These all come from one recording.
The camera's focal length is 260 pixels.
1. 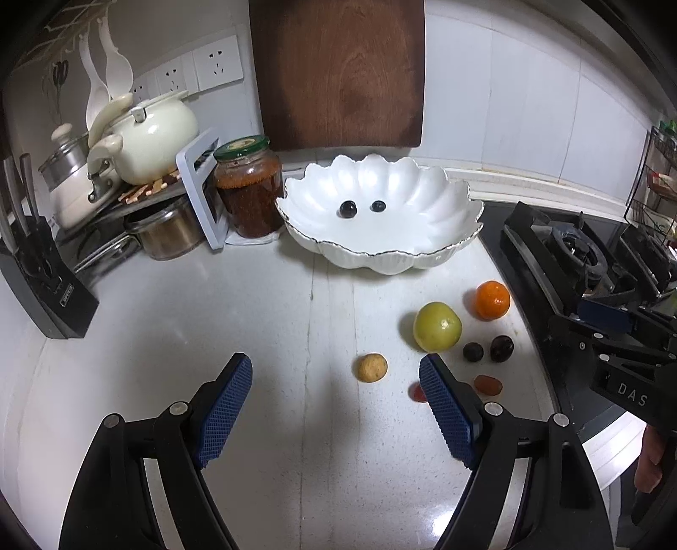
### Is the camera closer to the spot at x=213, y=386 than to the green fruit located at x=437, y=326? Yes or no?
Yes

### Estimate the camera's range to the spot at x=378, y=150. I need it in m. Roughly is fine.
Approx. 0.43 meters

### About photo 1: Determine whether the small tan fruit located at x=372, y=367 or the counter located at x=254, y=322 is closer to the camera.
The small tan fruit

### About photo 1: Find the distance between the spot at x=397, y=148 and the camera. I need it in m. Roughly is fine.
Approx. 0.43 meters

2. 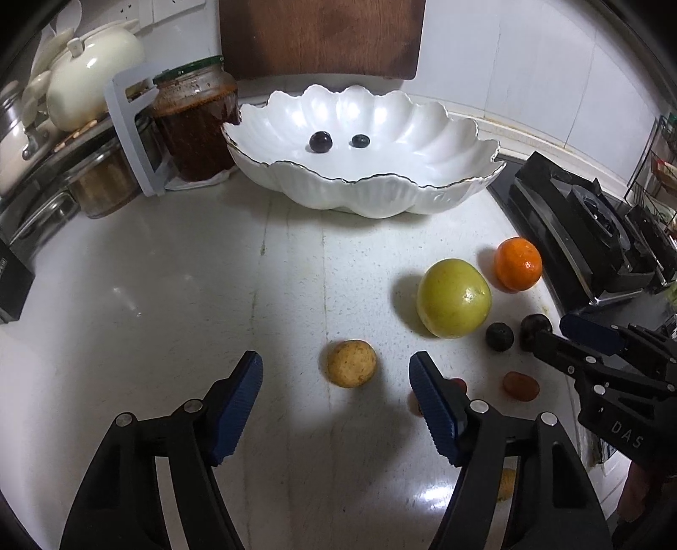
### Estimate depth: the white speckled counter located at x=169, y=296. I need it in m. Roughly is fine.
Approx. 0.18 meters

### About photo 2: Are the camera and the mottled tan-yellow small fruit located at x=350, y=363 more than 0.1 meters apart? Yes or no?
Yes

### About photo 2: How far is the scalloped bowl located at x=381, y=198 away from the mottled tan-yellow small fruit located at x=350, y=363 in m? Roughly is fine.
Approx. 0.10 meters

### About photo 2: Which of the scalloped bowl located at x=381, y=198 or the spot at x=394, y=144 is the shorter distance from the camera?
The scalloped bowl located at x=381, y=198

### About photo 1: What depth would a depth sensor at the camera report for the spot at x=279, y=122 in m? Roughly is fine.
Approx. 0.36 meters

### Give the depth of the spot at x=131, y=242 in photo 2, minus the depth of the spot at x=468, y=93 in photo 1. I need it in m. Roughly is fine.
-0.11 meters

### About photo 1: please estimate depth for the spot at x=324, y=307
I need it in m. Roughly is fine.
Approx. 0.29 meters

